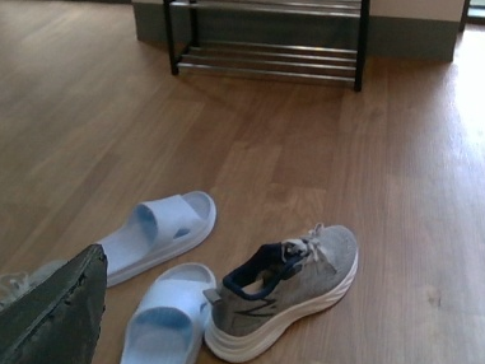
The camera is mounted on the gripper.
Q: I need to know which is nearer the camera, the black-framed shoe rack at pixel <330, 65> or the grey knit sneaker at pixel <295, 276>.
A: The grey knit sneaker.
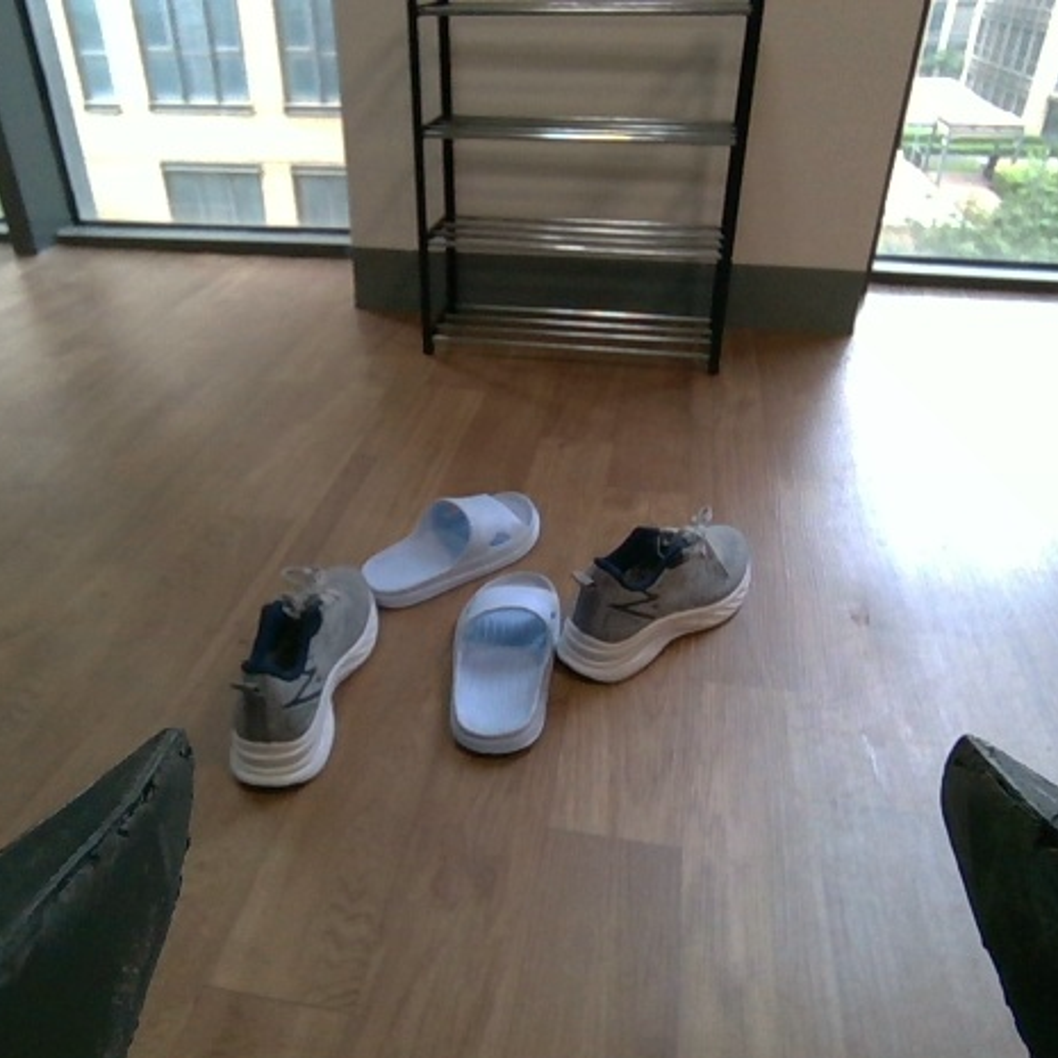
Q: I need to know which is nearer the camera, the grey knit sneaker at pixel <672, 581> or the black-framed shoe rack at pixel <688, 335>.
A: The grey knit sneaker.
